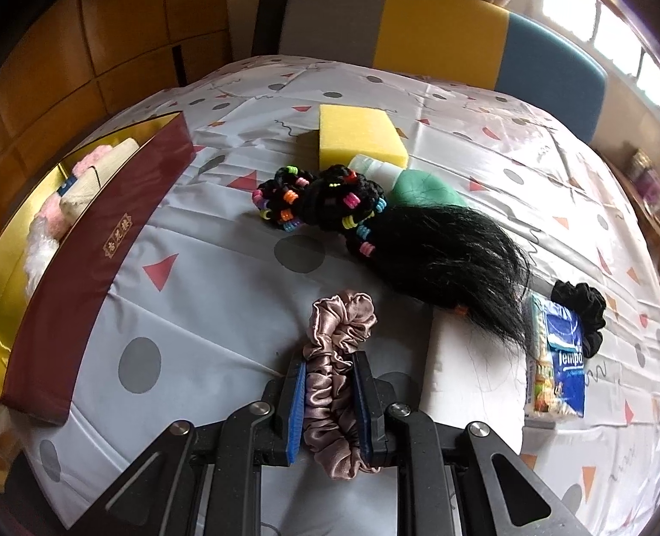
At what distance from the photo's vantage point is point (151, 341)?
0.384 feet

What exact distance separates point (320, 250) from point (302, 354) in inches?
2.79

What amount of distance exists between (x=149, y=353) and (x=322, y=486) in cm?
11.1

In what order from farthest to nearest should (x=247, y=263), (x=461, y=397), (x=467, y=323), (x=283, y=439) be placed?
1. (x=247, y=263)
2. (x=467, y=323)
3. (x=461, y=397)
4. (x=283, y=439)

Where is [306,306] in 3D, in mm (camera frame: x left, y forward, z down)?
(12, 138, 20)

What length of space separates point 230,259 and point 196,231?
40 mm

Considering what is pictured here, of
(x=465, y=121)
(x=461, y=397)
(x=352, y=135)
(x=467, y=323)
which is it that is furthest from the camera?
(x=465, y=121)

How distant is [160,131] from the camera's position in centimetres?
16.2

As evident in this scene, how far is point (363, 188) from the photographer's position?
0.128 metres

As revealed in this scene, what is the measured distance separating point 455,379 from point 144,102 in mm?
838

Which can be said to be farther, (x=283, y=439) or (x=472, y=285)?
(x=472, y=285)

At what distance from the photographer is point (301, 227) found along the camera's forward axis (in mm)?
170

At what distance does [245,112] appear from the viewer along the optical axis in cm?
29.3

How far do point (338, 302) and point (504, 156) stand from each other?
0.328 m

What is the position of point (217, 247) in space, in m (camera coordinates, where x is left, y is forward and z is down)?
(0.072, 0.157, -0.014)

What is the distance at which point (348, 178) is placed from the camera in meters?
0.132

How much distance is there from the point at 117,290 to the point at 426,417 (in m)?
0.188

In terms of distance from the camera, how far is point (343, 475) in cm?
8.1

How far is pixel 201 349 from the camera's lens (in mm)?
119

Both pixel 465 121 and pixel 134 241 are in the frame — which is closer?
pixel 134 241

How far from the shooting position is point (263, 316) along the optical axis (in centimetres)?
13.3

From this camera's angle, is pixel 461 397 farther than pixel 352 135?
No

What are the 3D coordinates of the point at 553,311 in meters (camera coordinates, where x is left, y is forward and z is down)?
(-0.139, 0.118, 0.023)
